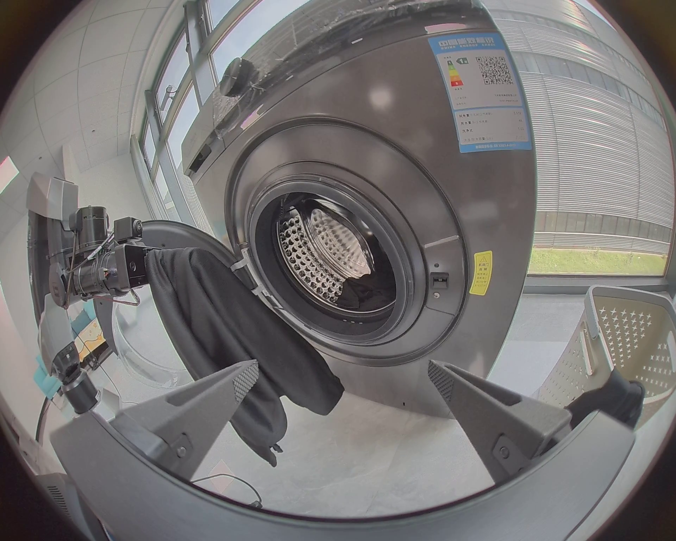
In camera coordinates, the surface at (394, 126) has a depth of 13.5 cm.
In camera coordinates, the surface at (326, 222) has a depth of 57.7 cm.
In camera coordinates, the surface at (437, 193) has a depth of 15.1 cm.
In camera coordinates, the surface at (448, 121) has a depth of 11.1 cm.
